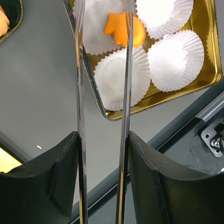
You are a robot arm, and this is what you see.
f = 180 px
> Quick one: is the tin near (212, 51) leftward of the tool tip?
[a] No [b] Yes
a
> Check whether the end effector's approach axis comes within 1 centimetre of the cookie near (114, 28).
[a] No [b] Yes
a
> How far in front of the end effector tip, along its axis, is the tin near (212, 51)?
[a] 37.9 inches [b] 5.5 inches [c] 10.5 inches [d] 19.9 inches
b
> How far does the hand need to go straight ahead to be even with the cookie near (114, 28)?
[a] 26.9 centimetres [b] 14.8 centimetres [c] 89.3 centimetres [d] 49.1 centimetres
b
